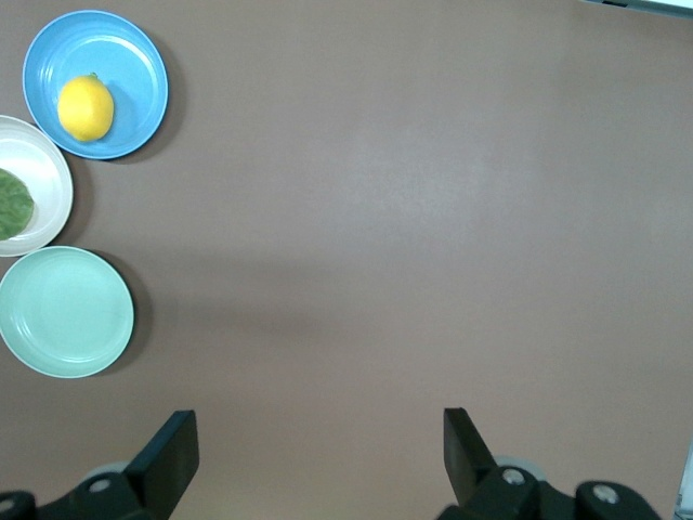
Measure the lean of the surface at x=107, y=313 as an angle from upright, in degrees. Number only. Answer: 89
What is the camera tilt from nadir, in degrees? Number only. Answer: 6
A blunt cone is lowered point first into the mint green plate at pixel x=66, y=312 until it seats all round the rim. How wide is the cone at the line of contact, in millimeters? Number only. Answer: 183
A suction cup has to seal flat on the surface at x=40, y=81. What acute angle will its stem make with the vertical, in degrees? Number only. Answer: 23
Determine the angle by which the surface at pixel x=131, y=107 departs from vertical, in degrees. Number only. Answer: 89
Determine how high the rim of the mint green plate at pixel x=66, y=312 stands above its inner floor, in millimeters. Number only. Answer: 15
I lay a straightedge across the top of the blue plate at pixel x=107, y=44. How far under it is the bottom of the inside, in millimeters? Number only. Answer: 14
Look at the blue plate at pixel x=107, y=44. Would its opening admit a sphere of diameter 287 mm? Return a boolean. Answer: false
